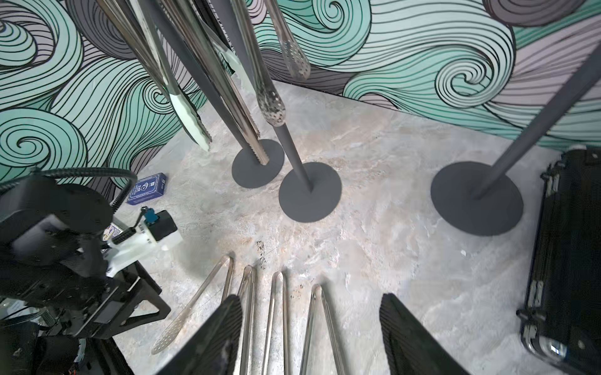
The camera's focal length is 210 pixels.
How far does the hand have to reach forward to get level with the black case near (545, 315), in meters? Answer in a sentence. In the gripper's forward direction, the gap from the tips to the black case near (545, 315) measures 0.102 meters.
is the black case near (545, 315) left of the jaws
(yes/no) No.
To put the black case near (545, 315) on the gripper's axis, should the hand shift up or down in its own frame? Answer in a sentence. For pointing at the black case near (545, 315), the required vertical shift in the gripper's own frame is down.
